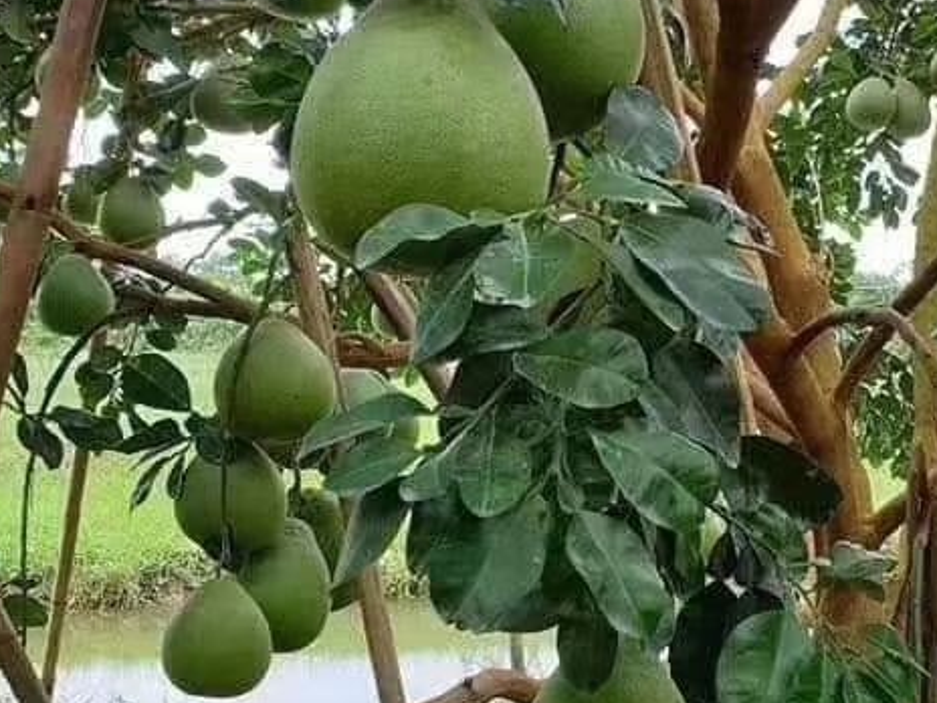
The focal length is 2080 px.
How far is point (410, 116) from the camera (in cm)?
132.2
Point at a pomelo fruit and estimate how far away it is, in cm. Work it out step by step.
Pixel: (417, 118)
Endpoints: (295, 186), (517, 59)
Span in the image = sqrt((517 - 295)^2 + (186 - 59)^2) = 256 px
True span: about 16.5 cm
Distance from the camera = focal length * true span / span in the image = 2080 * 16.5 / 256 = 134.1 cm
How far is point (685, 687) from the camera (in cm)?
171.7
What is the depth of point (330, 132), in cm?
134.4
